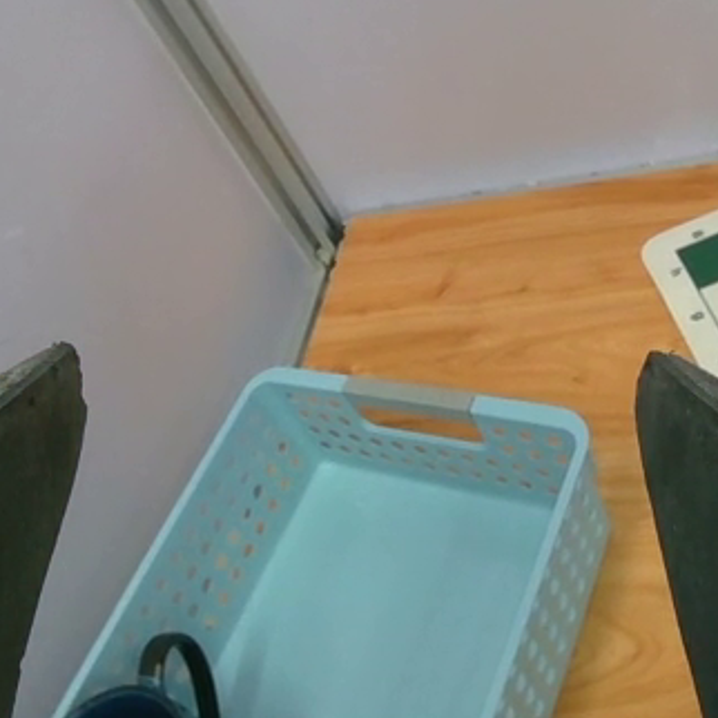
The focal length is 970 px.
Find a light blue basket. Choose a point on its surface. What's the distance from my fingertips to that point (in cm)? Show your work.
Where the fingertips would meet: pixel (360, 371), depth ≈ 14.9 cm
Light blue basket: pixel (375, 556), depth ≈ 53.7 cm
Forward = object depth - fingertip depth = 53.7 - 14.9 = 38.8 cm
Right of the fingertips ≈ 0.5 cm
Down from the fingertips ≈ 14.9 cm
Straight-line distance = √(forward² + right² + down²) = √(38.8² + 0.5² + 14.9²) = 41.6 cm
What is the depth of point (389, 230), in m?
0.735
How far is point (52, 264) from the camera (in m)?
0.545
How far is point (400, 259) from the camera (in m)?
0.708
